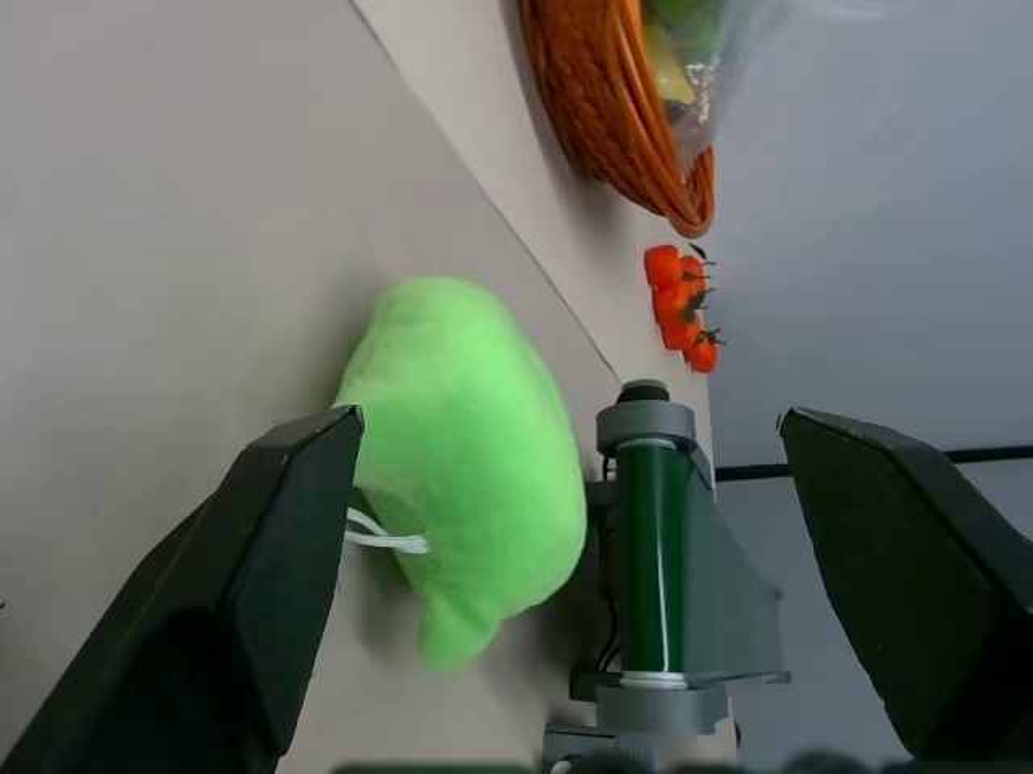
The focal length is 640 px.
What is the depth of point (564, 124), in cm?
35.7
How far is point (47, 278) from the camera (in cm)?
9.7
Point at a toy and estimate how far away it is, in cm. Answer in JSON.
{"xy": [467, 453], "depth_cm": 14.5}
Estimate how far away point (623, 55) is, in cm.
29.6
